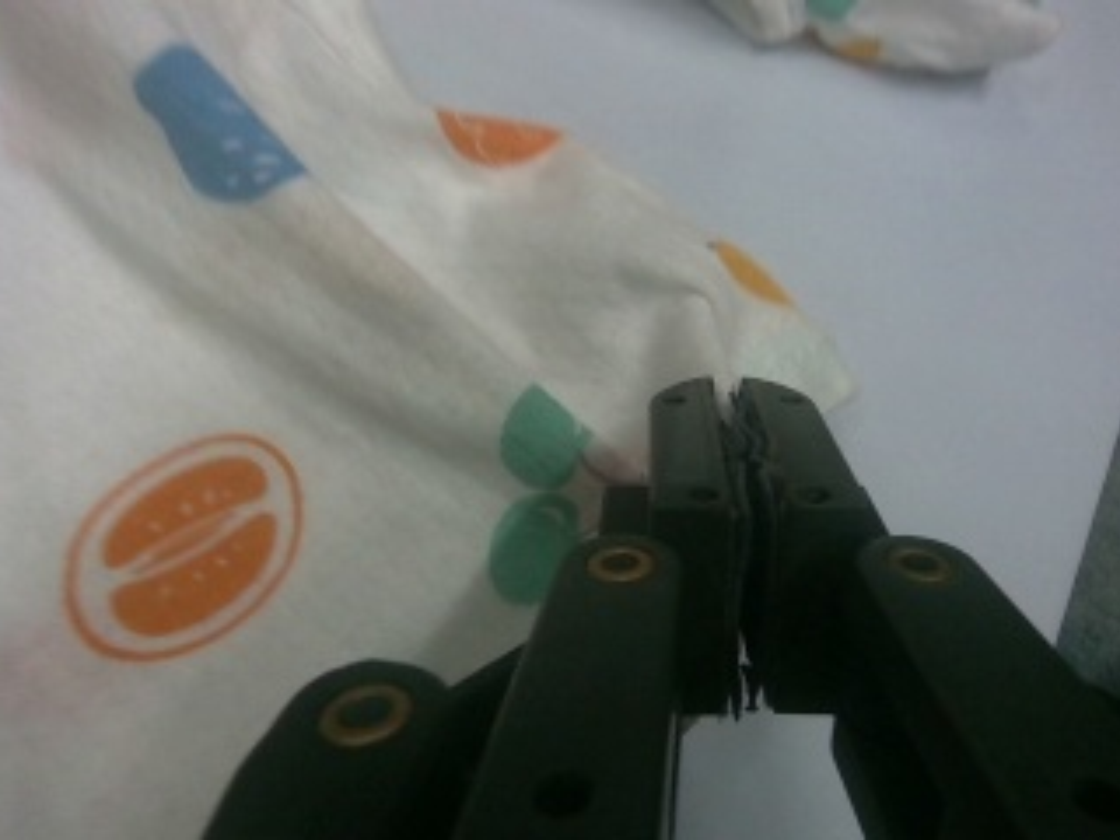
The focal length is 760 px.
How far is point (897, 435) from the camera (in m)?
0.137
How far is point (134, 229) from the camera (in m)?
0.118
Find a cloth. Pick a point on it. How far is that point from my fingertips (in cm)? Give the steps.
Where the fingertips would meet: pixel (719, 471), depth ≈ 11.4 cm
Cloth: pixel (950, 36), depth ≈ 17.4 cm
Forward = object depth - fingertip depth = 17.4 - 11.4 = 6.0 cm
Right of the fingertips ≈ 5.8 cm
Down from the fingertips ≈ -9.6 cm
Straight-line distance = √(forward² + right² + down²) = √(6.0² + 5.8² + (-9.6)²) = 12.7 cm
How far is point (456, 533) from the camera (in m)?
0.098
